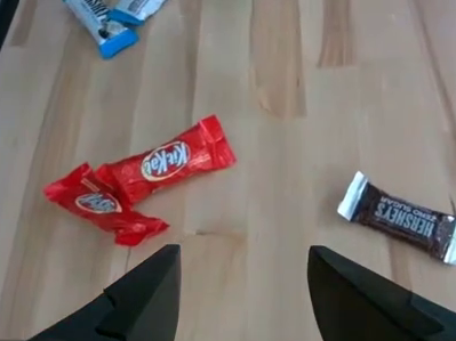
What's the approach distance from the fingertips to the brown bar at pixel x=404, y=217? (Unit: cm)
Around 11.5cm forward.
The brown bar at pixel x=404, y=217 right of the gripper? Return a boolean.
true
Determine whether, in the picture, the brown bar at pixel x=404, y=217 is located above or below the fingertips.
The brown bar at pixel x=404, y=217 appears above the fingertips in the picture.
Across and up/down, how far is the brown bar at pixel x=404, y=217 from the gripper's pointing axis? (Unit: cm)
Move 10.3cm right and 3.3cm down.
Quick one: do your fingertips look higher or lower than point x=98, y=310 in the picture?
In the picture, the fingertips appear higher than point x=98, y=310.
